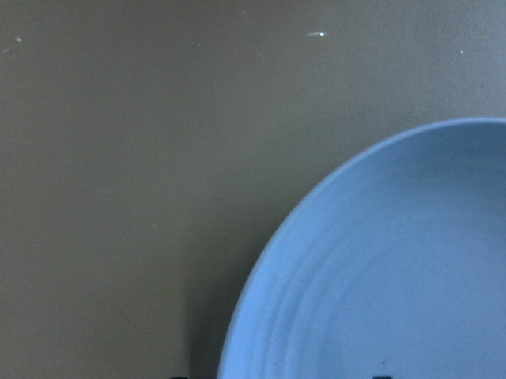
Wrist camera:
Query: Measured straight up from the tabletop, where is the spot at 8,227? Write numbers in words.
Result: Zero inches.
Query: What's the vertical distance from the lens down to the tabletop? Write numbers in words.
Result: Six inches.
